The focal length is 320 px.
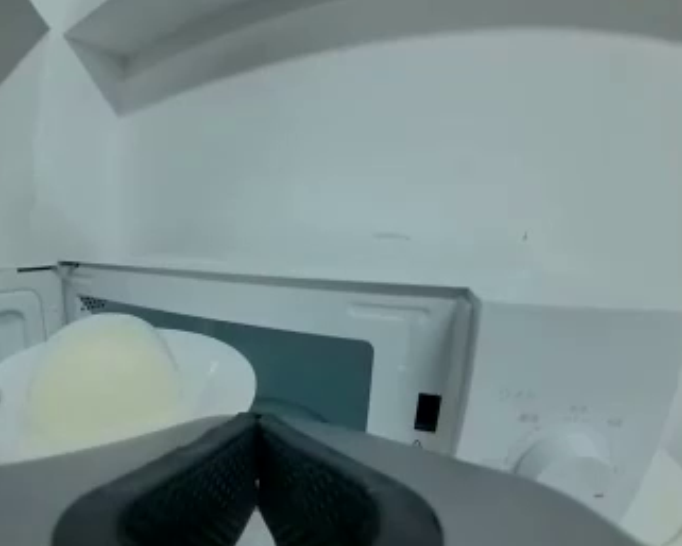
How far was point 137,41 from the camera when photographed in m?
0.491

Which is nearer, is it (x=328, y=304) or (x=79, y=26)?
(x=328, y=304)

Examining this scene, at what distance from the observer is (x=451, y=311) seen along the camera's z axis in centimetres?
15.3

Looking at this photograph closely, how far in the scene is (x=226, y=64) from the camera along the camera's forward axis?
18.67 inches

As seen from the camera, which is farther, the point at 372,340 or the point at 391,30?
the point at 391,30

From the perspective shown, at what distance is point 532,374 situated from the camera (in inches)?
4.76

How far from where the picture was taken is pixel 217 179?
19.82 inches

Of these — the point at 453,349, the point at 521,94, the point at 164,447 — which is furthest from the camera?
the point at 521,94

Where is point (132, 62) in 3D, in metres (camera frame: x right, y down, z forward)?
(-0.444, -0.474, 0.530)

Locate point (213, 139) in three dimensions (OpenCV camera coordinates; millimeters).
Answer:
(-215, -234, 497)

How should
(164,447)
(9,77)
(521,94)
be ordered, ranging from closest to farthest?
1. (164,447)
2. (521,94)
3. (9,77)

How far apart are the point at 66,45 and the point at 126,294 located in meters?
0.643

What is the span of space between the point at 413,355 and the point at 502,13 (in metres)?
0.487

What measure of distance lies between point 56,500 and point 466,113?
0.495 metres

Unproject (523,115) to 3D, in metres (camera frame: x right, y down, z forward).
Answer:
(0.246, -0.198, 0.382)

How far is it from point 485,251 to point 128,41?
778mm

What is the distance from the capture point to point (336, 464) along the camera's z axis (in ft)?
0.251

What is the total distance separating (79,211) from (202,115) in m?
0.323

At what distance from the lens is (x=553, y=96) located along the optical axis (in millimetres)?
368

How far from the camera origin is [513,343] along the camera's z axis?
0.123 meters

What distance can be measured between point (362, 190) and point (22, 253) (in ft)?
2.149

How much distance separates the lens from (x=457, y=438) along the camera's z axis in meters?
0.135

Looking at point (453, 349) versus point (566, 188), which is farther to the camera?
point (566, 188)
